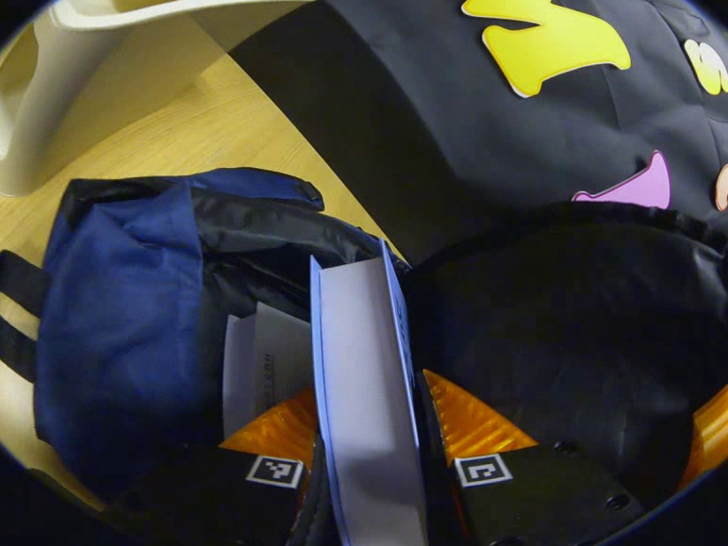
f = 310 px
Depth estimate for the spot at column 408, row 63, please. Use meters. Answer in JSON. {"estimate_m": 0.321}
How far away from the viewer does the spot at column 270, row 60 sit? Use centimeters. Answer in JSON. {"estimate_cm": 31.4}
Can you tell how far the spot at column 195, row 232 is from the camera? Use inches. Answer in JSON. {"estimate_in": 6.7}
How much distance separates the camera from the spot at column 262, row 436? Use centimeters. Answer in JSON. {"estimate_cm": 9.6}
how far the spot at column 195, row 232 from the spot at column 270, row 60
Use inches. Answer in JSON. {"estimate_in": 13.8}
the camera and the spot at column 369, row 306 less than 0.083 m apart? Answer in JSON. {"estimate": false}
